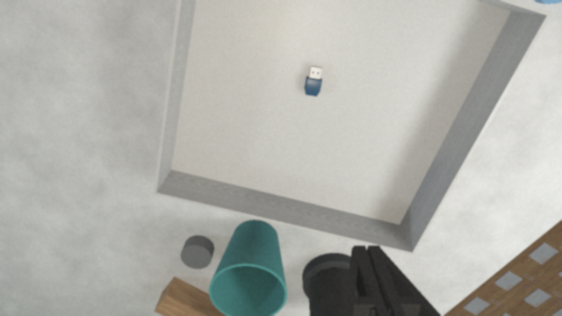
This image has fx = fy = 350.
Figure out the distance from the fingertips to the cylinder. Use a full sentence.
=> The gap between the jaw tips and the cylinder is about 372 mm.
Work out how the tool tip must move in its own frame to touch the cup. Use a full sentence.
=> Measured from the fingertips in the gripper frame, the cup lies 74 mm left, 252 mm down and 230 mm forward.
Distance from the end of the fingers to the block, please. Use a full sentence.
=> Distance from the claw tips to the block is estimated at 429 mm.
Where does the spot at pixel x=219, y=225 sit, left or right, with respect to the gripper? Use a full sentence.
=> Horizontally, the spot at pixel x=219, y=225 is offset from the gripper to the left.
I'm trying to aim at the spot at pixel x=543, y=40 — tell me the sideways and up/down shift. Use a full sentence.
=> Aiming the tool tip at the spot at pixel x=543, y=40 without moving forward requires 239 mm right and 44 mm up.
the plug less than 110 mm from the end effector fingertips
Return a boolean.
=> False
